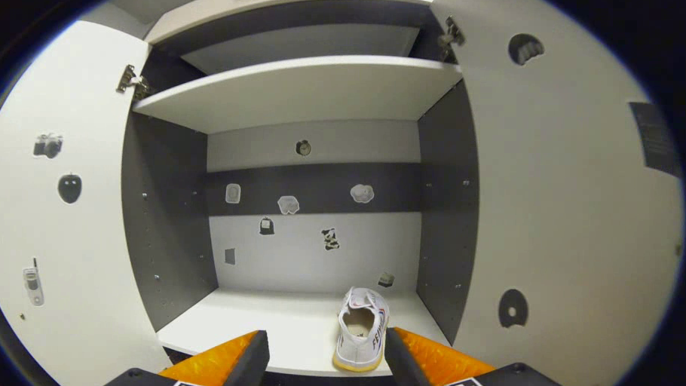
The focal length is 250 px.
The shelf at 264,325: less than 49 centimetres from camera? (Y/N) Answer: Y
How much larger is the depth of point 308,295 than that of point 446,351? Round it. Answer: It's 42 centimetres farther away.
Report the depth value at point 460,309. Round it. Answer: Looks like 28 centimetres.
Which is nearer in depth, point 162,277 or point 338,182? Answer: Point 162,277.
What's the extra depth of point 425,310 beyond point 368,324? Round it. Answer: Estimated 11 centimetres.
Give an estimate of the distance between the shelf at 264,325 and point 368,324. Round it. Answer: Around 20 centimetres.
Estimate the true distance between point 446,351 and point 338,182. Round it. Answer: 47 centimetres
